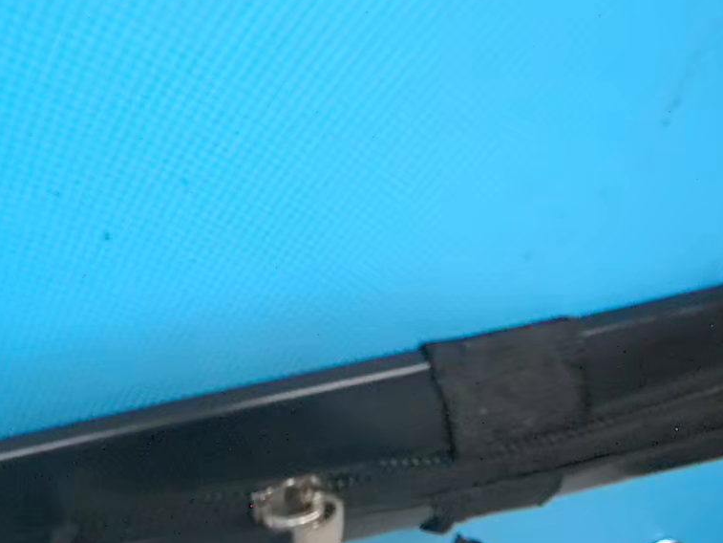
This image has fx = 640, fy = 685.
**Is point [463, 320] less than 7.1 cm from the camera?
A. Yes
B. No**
B

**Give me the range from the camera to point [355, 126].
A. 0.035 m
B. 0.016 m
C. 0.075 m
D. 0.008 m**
C

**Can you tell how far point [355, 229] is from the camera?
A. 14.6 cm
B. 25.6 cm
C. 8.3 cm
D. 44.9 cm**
C

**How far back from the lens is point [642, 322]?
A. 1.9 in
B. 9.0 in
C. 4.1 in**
C

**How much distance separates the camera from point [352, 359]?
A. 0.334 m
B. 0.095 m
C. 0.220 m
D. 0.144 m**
B

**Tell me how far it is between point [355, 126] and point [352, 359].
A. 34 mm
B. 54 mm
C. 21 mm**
A

